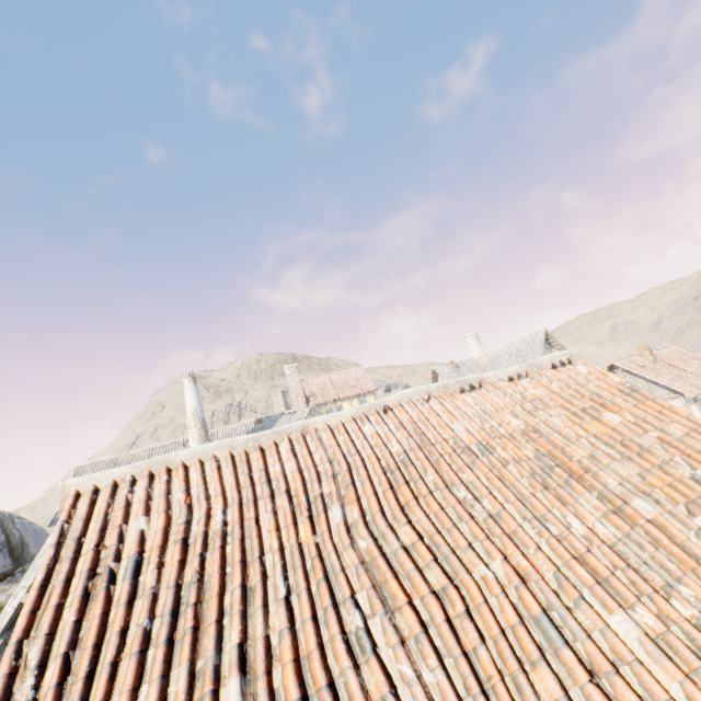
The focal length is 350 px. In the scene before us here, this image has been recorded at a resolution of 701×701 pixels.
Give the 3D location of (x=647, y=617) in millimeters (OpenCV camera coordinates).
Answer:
(2313, 2075, 2727)

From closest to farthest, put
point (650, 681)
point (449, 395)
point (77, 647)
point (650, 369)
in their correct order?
1. point (650, 681)
2. point (77, 647)
3. point (449, 395)
4. point (650, 369)

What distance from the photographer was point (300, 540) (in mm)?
3438

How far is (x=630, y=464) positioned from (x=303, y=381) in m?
33.0

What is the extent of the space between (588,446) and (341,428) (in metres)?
3.14

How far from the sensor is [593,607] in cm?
283

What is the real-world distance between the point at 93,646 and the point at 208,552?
97 cm

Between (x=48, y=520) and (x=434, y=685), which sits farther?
(x=48, y=520)

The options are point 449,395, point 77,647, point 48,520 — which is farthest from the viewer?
point 48,520

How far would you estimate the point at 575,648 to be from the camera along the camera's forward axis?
2609mm

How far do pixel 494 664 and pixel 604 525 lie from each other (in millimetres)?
1805

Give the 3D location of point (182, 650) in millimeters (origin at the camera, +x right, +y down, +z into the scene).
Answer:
(-1277, 2275, 2662)

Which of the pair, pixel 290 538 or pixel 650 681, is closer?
pixel 650 681

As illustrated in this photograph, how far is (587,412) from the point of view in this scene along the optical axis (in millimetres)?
4930

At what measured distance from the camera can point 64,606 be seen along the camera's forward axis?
299cm

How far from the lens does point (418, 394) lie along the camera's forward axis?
5.34m

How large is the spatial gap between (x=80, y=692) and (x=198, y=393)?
63.9 ft

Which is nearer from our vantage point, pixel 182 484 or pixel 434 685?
pixel 434 685

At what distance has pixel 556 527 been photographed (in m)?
3.42

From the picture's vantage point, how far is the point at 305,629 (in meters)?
2.77

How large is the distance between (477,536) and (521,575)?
0.45 metres

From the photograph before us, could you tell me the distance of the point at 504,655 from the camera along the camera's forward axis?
2.56 metres

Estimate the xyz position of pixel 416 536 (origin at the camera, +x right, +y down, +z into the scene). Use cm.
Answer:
(64, 178, 337)
